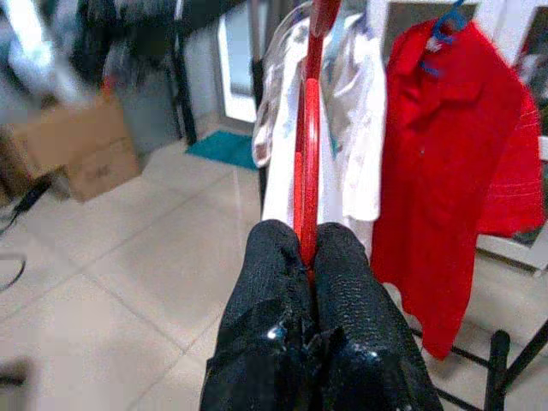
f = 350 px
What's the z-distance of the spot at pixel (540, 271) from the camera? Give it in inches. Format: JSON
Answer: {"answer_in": 45.9}
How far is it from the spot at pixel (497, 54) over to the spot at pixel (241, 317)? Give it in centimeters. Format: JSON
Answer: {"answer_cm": 52.9}
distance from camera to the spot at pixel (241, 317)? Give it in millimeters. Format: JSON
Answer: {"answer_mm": 63}
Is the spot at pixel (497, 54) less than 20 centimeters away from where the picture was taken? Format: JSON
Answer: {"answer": false}
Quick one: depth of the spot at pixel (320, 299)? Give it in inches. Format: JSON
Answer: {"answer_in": 2.7}
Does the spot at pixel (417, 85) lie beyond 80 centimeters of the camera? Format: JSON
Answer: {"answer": false}
